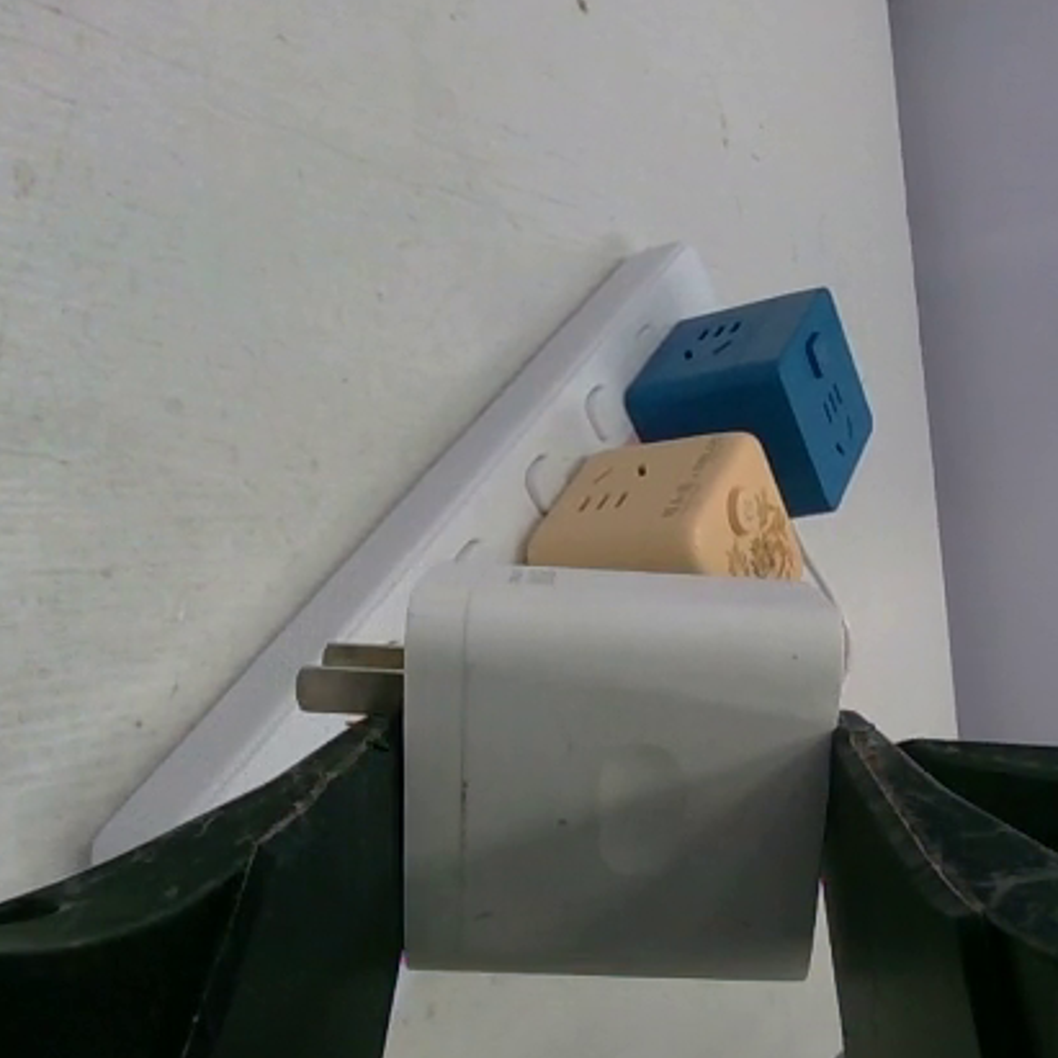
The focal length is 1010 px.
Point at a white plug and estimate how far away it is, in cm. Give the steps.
Pixel: (616, 734)
Opposite edges: (611, 973), (627, 574)
Span in the image = √((627 − 611)² + (973 − 574)²) = 399 px
Physical span ≈ 5.3 cm
Distance = focal length × physical span / span in the image = 1010 × 5.3 / 399 = 13.4 cm
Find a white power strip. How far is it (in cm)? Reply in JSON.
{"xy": [474, 505], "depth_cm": 28.1}
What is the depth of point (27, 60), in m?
0.214
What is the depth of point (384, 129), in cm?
30.0
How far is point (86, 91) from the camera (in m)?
0.224
